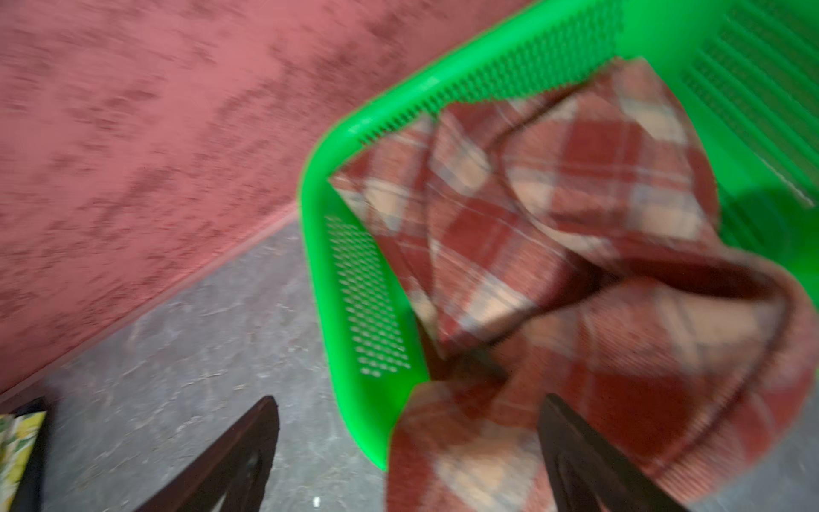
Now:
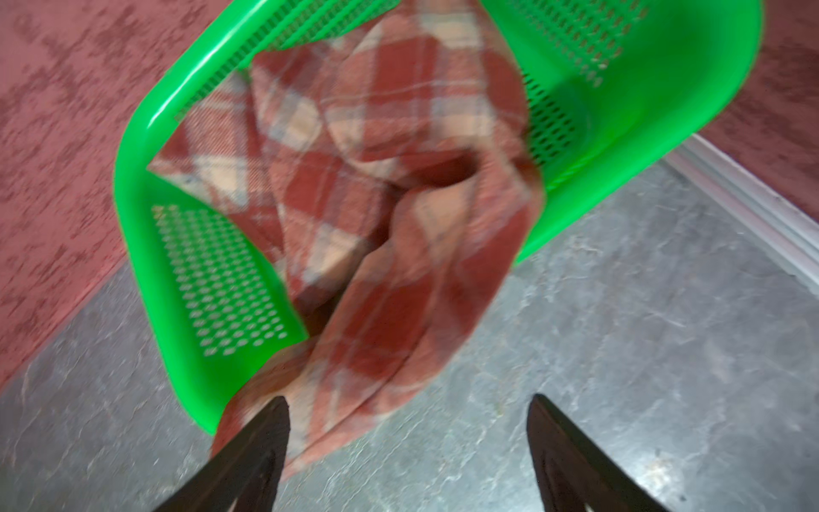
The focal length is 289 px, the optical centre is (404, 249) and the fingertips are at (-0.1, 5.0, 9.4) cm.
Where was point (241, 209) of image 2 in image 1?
[390, 233]
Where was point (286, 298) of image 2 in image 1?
[421, 331]
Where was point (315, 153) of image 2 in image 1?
[484, 203]
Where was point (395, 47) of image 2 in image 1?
[594, 125]
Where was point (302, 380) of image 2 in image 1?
[512, 447]
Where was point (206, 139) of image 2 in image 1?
[384, 166]
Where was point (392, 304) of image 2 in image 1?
[604, 392]
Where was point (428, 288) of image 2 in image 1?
[685, 398]
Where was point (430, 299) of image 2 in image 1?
[698, 414]
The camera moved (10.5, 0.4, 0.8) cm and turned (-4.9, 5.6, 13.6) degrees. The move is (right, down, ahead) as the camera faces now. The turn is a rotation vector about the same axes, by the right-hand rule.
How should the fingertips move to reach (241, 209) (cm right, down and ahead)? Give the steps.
Match in image 1: (390, 233)
Lens distortion: small
Without the rotation = (390, 233) rotated by (4.9, -5.6, -13.6) degrees = (355, 215)
Disparity in x = 355 - 241 = 114 px
Pixels from centre = 355 - 404 = -49 px
Depth = (focal length * move right - pixels from centre * move ahead) / disparity = (289 * 10.5 - (-49) * 0.8) / 114 = (3034.5 - (-39.2)) / 114 = 3073.7 / 114 = 27.0 cm
Right of the camera: about -15.2 cm
Down from the camera: about -3.5 cm
Offset = (right, down, depth) - fingertips = (-15.2, -3.5, 27.0) - (-0.1, 5.0, 9.4) = (-15.1, -8.5, 17.6) cm
Is that point where the fingertips would close? no
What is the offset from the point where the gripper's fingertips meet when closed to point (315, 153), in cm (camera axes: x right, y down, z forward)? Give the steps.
Match in image 1: (484, 203)
Lens distortion: small
Without the rotation = (484, 203) rotated by (4.9, -5.6, -13.6) degrees = (440, 164)
Disparity in x = 440 - 315 = 125 px
Pixels from centre = 440 - 404 = 36 px
Depth = (focal length * move right - pixels from centre * move ahead) / disparity = (289 * 10.5 - 36 * 0.8) / 125 = (3034.5 - 28.8) / 125 = 3005.7 / 125 = 24.0 cm
Right of the camera: about -7.3 cm
Down from the camera: about -7.4 cm
Offset = (right, down, depth) - fingertips = (-7.3, -7.4, 24.0) - (-0.1, 5.0, 9.4) = (-7.2, -12.4, 14.6) cm
Is that point where the fingertips would close? no
